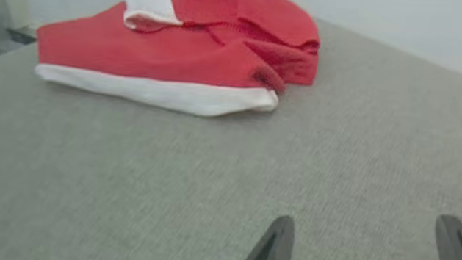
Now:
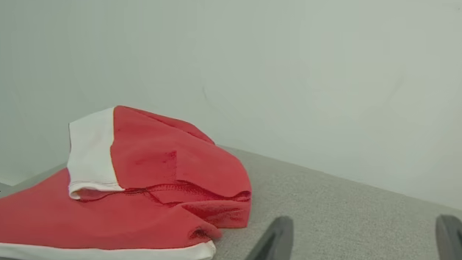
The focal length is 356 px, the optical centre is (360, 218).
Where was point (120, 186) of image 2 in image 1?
[177, 18]
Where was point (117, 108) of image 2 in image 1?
out of view
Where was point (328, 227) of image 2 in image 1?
[404, 98]
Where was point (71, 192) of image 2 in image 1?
[126, 18]
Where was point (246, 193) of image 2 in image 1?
[313, 44]
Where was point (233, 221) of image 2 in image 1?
[298, 76]
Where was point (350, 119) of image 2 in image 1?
out of view
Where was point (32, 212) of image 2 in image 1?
[86, 37]
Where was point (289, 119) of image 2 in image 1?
out of view
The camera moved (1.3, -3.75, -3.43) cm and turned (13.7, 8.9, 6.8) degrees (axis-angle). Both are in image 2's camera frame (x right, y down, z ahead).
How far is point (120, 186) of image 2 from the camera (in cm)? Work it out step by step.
In image 1: (177, 18)
Lens distortion: too large to triangulate
Depth ≈ 28.4 cm
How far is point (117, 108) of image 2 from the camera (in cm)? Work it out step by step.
In image 1: out of view, so can't triangulate
Depth ≈ 35.0 cm
